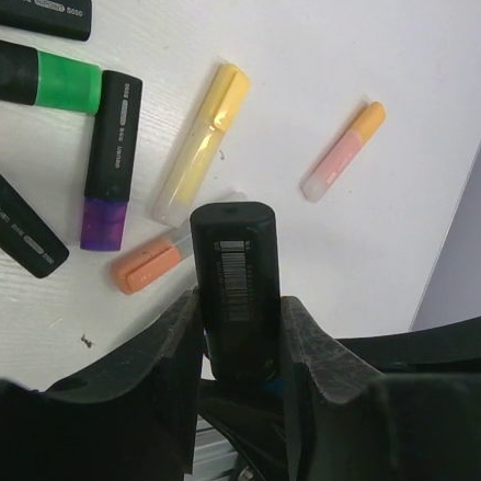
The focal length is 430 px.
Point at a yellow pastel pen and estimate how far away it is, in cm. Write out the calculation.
Location: (210, 124)
Endpoints: (165, 224), (238, 68)
Size in the image = √((238 - 165)² + (224 - 68)²) = 172 px
Actual size ≈ 11.7 cm
Depth = focal length · actual size / size in the image = 430 · 11.7 / 172 = 29.2 cm
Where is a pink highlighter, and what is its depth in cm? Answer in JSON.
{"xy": [371, 117], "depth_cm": 40.5}
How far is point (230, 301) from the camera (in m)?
0.139
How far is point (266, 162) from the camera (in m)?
0.353
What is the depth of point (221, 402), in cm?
15.9
